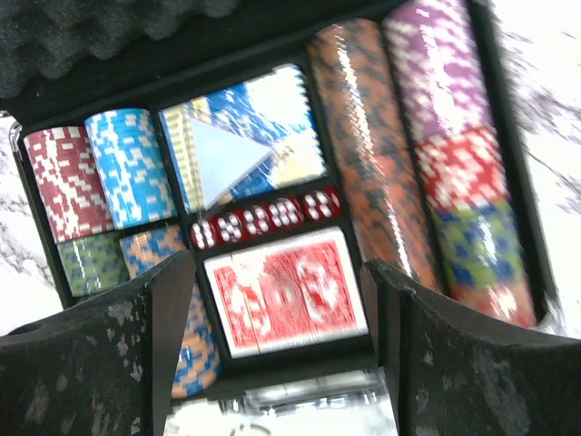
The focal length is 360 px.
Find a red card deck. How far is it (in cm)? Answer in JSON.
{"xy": [287, 292], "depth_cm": 22.1}
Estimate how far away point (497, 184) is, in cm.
17.9
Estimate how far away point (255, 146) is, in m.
0.204
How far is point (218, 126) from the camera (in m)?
0.212
